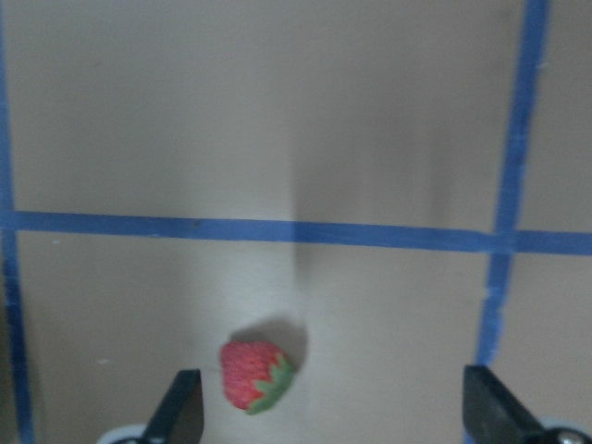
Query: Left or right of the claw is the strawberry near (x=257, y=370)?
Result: For the strawberry near (x=257, y=370), it's left.
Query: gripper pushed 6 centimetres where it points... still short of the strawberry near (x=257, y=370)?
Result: no
